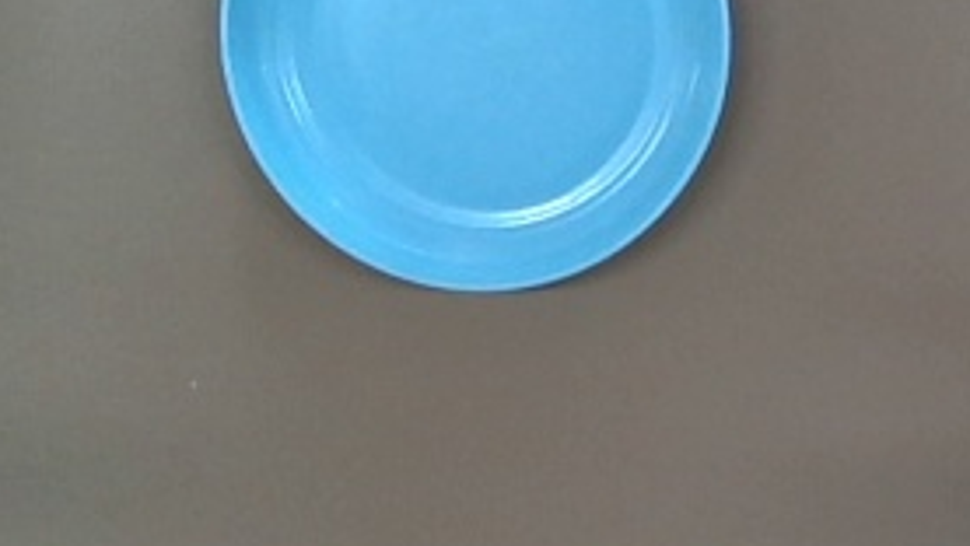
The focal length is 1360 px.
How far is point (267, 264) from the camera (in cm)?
57.2
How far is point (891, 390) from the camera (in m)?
0.581
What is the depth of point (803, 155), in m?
0.562
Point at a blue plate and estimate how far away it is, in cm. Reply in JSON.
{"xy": [470, 33], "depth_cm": 54.9}
